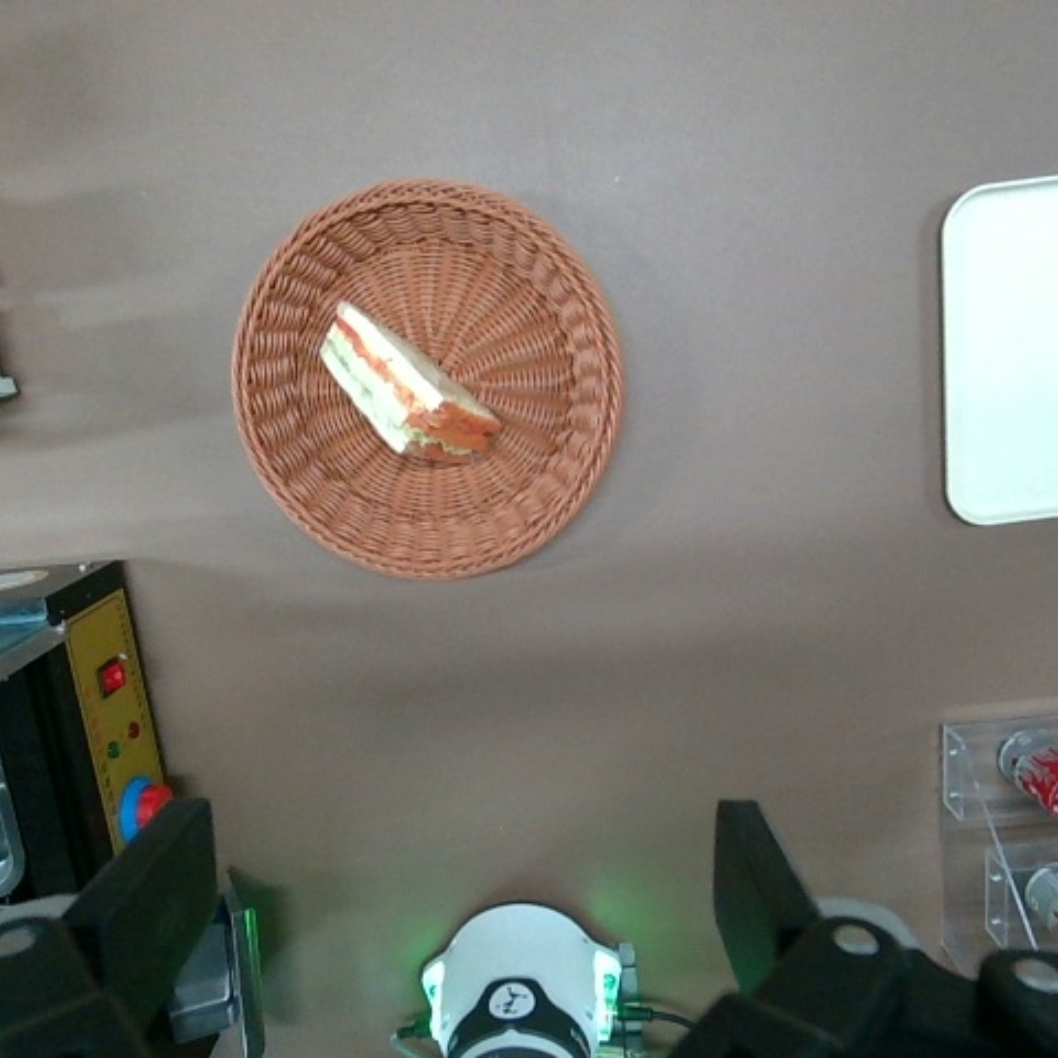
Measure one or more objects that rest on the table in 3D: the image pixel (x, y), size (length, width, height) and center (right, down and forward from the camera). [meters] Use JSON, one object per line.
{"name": "brown wicker basket", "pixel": [468, 274], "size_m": [0.287, 0.284, 0.052], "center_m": [-0.076, -0.111, 0.666]}

